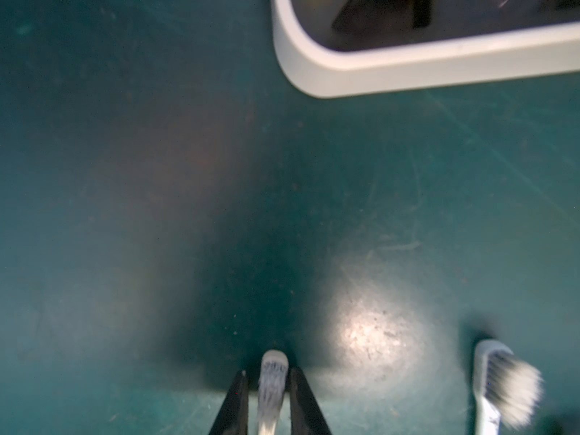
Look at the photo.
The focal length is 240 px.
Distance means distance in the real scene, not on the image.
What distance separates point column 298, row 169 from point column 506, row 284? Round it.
0.08m.
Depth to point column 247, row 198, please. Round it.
0.08m.
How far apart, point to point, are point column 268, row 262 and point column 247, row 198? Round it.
0.02m.
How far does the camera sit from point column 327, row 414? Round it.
0.10m.
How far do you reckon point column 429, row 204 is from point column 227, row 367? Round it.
0.09m.
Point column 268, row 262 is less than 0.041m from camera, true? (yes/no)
No.
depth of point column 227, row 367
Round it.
0.09m.
